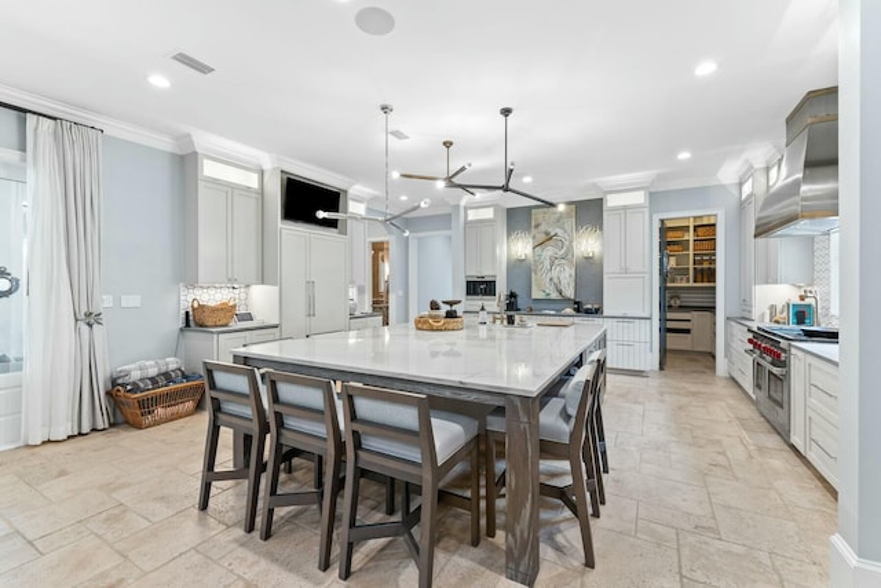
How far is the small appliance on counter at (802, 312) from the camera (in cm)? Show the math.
Edges: (787, 313), (816, 313)
True size: about 29.1 cm
Size in the image = 816 - 787 = 29 px
Focal length: about 400 px
Distance from the camera = focal length * true size / size in the image = 400 * 29.1 / 29 = 401.4 cm
